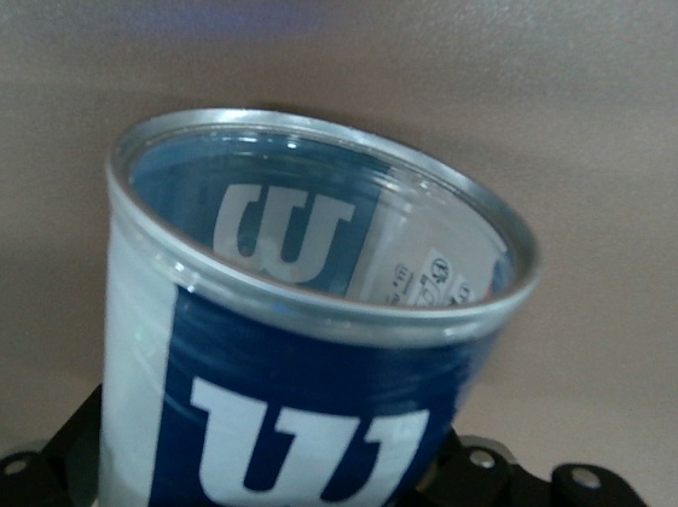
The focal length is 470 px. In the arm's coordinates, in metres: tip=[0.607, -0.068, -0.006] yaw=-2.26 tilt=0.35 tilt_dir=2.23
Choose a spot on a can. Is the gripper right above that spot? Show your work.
Can: at (319, 371)
Where the gripper would land: (265, 378)
Error right in the picture ≈ 0.020 m
Error up in the picture ≈ 0.068 m
Picture right, in the arm's axes = (cos(yaw), sin(yaw)) = (cos(-2.26), sin(-2.26)) = (-0.636, -0.772)
Picture up, in the arm's axes = (-sin(yaw), cos(yaw)) = (0.772, -0.636)
Move = error right · picture right + error up · picture up = 0.020 · (-0.636, -0.772) + 0.068 · (0.772, -0.636) = (0.040, -0.059) m
New position = tip + move = (0.607, -0.068) + (0.040, -0.059) = (0.647, -0.127) m
Distance to move = √(0.040² + (-0.059)²) = 0.071 m
Lined up (within 0.02 m)? 0.071 ≥ 0.02, so no
